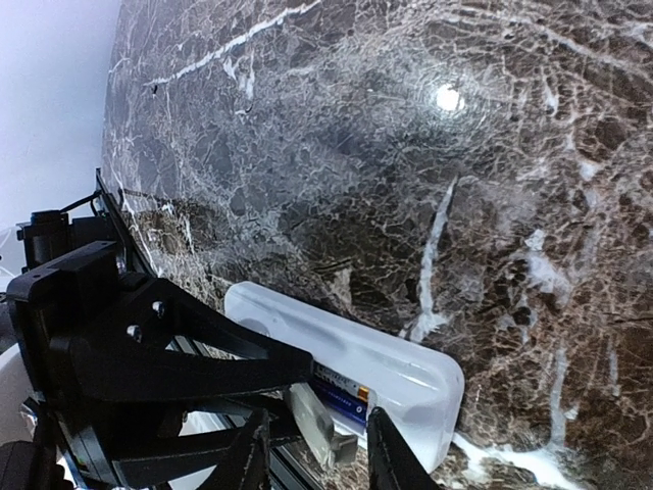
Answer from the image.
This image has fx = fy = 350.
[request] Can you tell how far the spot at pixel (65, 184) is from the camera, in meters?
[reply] 0.540
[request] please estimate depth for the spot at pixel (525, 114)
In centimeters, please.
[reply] 8.1
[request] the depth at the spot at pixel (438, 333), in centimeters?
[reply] 11.2
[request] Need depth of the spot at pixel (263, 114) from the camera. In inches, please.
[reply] 6.5
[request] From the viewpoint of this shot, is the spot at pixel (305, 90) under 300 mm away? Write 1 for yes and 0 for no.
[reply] 1
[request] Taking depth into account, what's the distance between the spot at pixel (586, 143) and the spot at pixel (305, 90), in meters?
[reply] 0.113
